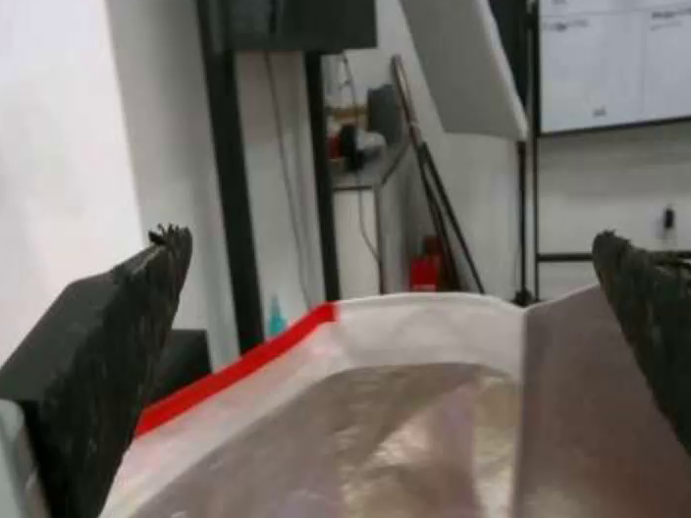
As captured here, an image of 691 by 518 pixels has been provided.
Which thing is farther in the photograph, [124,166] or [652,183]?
[652,183]

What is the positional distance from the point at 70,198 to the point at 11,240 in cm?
14.6

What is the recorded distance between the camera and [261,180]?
1124mm

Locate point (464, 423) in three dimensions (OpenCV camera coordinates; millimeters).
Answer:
(68, 70, 273)

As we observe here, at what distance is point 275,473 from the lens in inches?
9.53

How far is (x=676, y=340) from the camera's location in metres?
0.091

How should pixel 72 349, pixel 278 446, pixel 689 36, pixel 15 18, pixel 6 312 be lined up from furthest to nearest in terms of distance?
pixel 689 36
pixel 6 312
pixel 15 18
pixel 278 446
pixel 72 349

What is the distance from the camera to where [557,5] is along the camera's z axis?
2281mm

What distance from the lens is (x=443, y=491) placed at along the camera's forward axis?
282mm

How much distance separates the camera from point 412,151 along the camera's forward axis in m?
2.713

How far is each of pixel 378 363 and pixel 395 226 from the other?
1941mm

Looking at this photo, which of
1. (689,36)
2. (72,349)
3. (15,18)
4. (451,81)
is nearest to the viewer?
(72,349)

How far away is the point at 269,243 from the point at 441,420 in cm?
94.4

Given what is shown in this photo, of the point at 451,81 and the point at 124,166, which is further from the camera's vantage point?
the point at 451,81

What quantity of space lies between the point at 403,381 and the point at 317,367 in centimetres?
4.9

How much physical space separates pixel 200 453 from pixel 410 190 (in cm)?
257.1

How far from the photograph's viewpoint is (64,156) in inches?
29.67

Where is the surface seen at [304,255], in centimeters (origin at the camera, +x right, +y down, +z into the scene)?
(-11.9, -0.7, 139.0)

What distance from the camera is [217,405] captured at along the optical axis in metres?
0.221

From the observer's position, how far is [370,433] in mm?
269

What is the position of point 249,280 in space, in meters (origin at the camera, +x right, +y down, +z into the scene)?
(-0.177, 0.029, 0.884)

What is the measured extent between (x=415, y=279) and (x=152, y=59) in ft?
6.835

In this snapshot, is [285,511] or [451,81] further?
[451,81]
